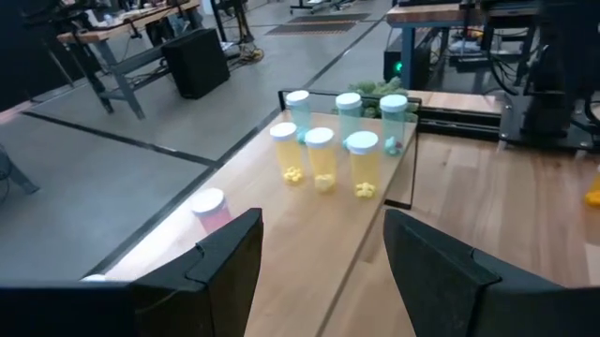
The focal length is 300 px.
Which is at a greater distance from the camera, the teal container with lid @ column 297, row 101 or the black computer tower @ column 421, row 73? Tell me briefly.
The black computer tower, I'd say.
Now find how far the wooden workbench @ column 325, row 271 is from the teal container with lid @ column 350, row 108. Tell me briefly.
It comes to 0.174 m.
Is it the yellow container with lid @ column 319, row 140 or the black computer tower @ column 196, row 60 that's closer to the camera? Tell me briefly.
the yellow container with lid
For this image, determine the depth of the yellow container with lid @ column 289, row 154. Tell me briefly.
Somewhere near 0.306 m.
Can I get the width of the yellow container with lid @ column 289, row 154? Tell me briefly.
0.025 m, roughly.
